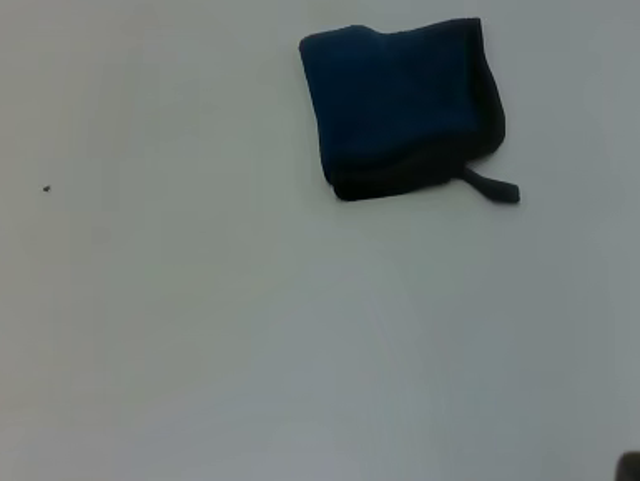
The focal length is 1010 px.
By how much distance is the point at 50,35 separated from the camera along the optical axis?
650mm

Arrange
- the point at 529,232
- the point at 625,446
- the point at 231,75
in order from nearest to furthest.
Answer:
the point at 625,446, the point at 529,232, the point at 231,75

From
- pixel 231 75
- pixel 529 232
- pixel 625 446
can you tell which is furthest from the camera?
pixel 231 75

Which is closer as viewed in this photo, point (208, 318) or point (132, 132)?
point (208, 318)

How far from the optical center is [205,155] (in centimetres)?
59.1

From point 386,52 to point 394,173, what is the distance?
86mm

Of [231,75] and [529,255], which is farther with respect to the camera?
[231,75]

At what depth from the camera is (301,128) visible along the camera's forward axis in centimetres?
59.6

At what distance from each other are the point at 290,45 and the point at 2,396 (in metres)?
0.270

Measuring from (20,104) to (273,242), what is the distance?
18.9cm

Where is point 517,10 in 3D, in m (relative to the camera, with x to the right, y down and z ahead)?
(0.123, -0.143, 0.630)

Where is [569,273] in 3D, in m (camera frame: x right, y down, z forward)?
(0.131, 0.018, 0.530)

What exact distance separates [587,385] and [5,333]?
11.86 inches

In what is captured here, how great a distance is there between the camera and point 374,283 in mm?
538

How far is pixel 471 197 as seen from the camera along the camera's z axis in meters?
0.561

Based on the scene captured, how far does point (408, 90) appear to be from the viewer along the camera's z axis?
0.590 m

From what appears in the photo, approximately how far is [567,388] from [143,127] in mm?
289

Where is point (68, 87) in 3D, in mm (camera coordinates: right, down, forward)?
(-154, -94, 627)

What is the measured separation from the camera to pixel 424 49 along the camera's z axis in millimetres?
604

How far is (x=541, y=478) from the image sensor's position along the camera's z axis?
47.4 cm

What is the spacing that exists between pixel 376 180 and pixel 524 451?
6.79 inches

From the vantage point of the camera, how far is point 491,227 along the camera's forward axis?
0.550m

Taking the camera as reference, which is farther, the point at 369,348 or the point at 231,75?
the point at 231,75
